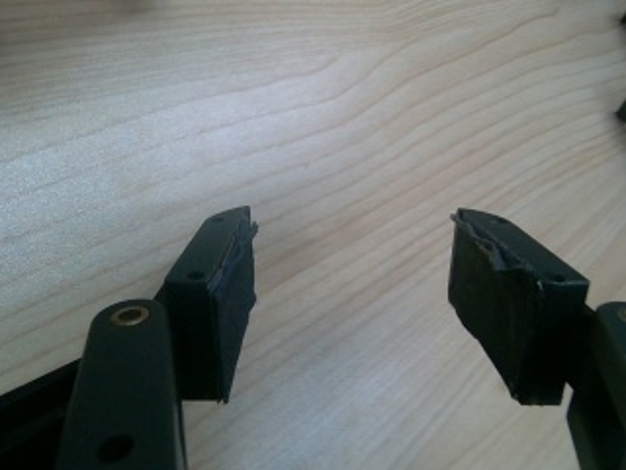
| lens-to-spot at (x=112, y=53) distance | 0.106 m |
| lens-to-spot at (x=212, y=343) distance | 0.072 m |
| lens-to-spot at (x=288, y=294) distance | 0.118 m |
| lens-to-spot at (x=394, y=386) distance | 0.131 m |
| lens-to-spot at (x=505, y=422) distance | 0.152 m |
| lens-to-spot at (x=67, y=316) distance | 0.092 m |
